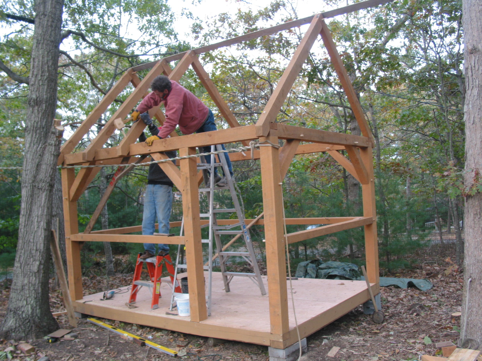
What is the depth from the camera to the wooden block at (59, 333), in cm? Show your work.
Opposite edges: (47, 336), (71, 330)
Real size across the view ≈ 26.7 cm
Apparent size = √((71 - 47)² + (336 - 330)²) = 25 px
Focal length ≈ 360 px
Distance from the camera = focal length · real size / apparent size = 360 · 26.7 / 25 = 384.5 cm
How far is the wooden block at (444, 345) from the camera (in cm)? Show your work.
Opposite edges: (435, 346), (453, 342)
Real size across the view ≈ 15.9 cm
Apparent size = √((453 - 435)² + (346 - 342)²) = 18 px
Distance from the camera = focal length · real size / apparent size = 360 · 15.9 / 18 = 318.0 cm
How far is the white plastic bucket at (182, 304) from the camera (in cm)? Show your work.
Opposite edges: (181, 293), (182, 316)
Real size across the view ≈ 24.1 cm
Apparent size = √((182 - 181)² + (316 - 293)²) = 23 px
Distance from the camera = focal length · real size / apparent size = 360 · 24.1 / 23 = 377.2 cm
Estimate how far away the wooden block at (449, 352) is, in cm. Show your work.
Opposite edges: (441, 347), (456, 347)
Real size across the view ≈ 13.0 cm
Apparent size = 456 - 441 = 15 px
Distance from the camera = focal length · real size / apparent size = 360 · 13.0 / 15 = 312.0 cm
